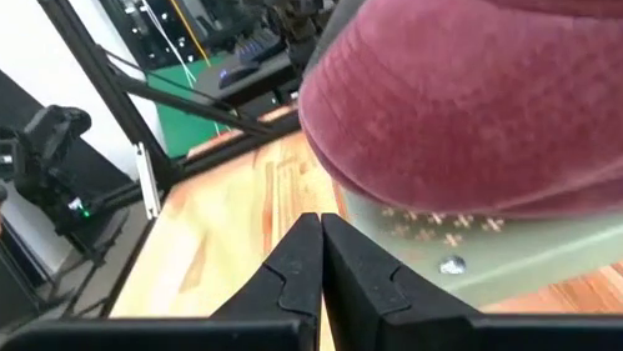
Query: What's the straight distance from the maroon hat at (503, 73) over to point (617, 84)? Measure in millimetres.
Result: About 28 millimetres
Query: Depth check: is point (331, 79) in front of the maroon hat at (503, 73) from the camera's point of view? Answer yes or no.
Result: No
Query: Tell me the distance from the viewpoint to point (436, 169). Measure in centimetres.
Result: About 14.3 centimetres
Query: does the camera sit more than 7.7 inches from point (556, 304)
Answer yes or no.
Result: Yes
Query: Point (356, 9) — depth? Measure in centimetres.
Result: About 28.4 centimetres
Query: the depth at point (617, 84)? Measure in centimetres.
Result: About 11.2 centimetres
